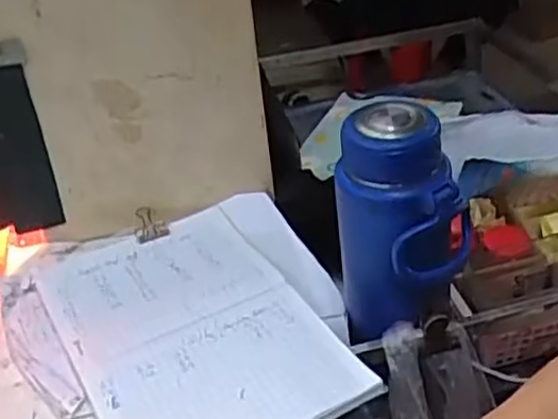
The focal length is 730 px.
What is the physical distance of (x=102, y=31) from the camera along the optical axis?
68.2cm

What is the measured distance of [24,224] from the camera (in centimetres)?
77.5

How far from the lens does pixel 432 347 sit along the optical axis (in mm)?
645

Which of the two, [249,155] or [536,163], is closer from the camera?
[536,163]

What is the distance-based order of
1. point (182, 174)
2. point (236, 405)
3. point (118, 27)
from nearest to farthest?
point (236, 405) < point (118, 27) < point (182, 174)

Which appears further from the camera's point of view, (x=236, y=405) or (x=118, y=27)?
(x=118, y=27)

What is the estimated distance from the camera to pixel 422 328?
63.7 cm

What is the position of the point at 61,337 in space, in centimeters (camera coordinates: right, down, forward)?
(-19.5, 11.5, 66.5)

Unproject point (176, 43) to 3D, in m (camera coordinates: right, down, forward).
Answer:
(-0.090, -0.147, 0.650)

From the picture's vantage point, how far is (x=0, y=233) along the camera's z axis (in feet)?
2.70

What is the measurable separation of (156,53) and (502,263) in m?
0.40

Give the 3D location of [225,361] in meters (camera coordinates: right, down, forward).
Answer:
(-0.045, 0.128, 0.619)

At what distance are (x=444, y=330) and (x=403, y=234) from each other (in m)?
0.11

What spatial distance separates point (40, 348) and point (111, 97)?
24.7 cm

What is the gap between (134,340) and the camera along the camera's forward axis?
2.118ft

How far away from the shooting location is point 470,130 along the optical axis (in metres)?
0.79

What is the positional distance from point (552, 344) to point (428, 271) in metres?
0.20

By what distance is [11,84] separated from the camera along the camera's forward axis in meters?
0.69

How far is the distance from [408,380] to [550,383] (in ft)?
0.83

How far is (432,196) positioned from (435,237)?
3.5 cm

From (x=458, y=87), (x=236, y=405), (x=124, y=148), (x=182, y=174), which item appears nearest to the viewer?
(x=236, y=405)

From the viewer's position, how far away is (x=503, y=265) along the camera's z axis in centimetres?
73.5

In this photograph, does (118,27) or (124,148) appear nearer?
(118,27)
